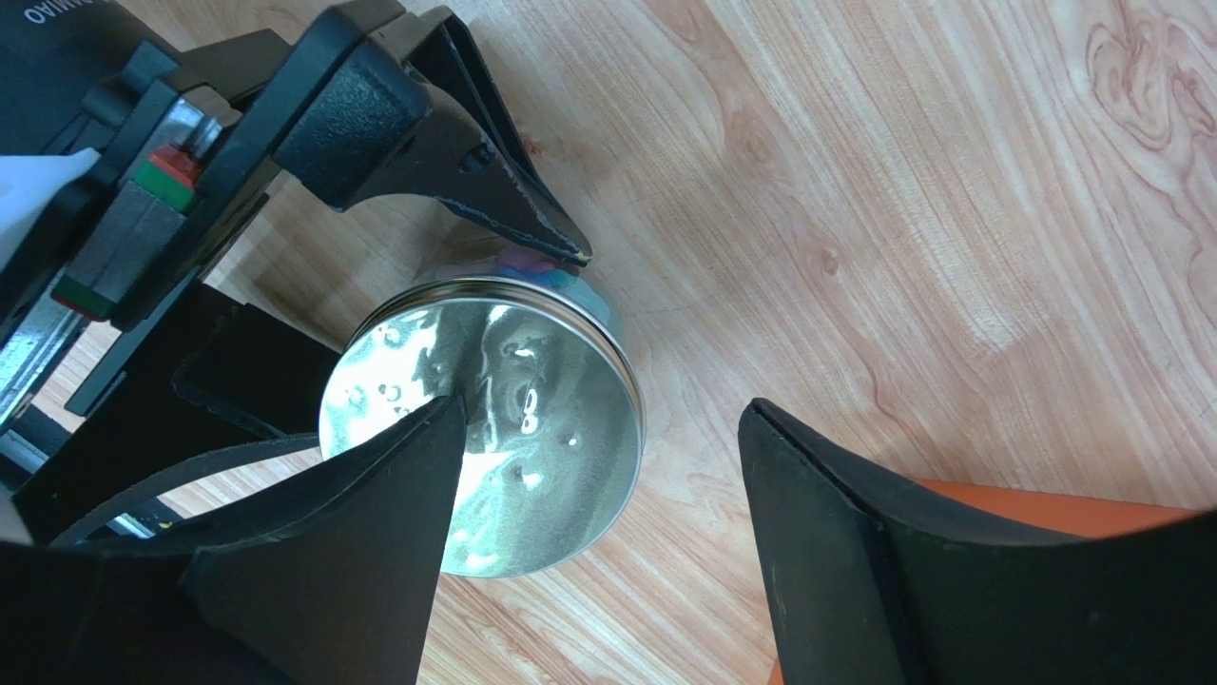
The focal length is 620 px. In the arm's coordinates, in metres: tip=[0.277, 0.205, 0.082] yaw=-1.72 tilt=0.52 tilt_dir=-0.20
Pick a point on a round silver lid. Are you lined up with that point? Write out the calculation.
Round silver lid: at (483, 339)
Where the gripper would land: (598, 406)
Offset right in the picture ~ -0.027 m
Offset up in the picture ~ 0.018 m
Picture right, in the arm's axes = (cos(yaw), sin(yaw)) = (cos(-1.72), sin(-1.72)) = (-0.149, -0.989)
Picture up, in the arm's axes = (-sin(yaw), cos(yaw)) = (0.989, -0.149)
Move = offset right * picture right + offset up * picture up = -0.027 * (-0.149, -0.989) + 0.018 * (0.989, -0.149) = (0.022, 0.024) m
Target = tip + move = (0.277, 0.205) + (0.022, 0.024) = (0.299, 0.229) m
Length of the move = sqrt(0.022**2 + 0.024**2) = 0.033 m
Lined up (within 0.02 m)? 0.033 >= 0.02, so no
